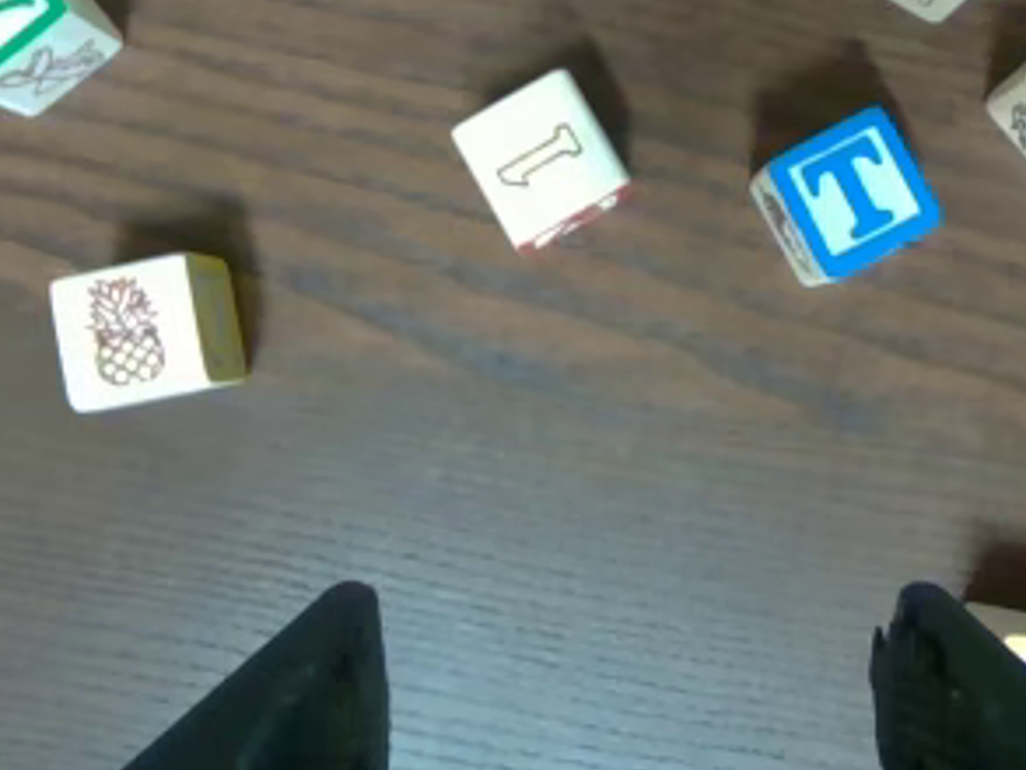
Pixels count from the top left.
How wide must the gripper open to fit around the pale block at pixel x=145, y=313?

3.7 centimetres

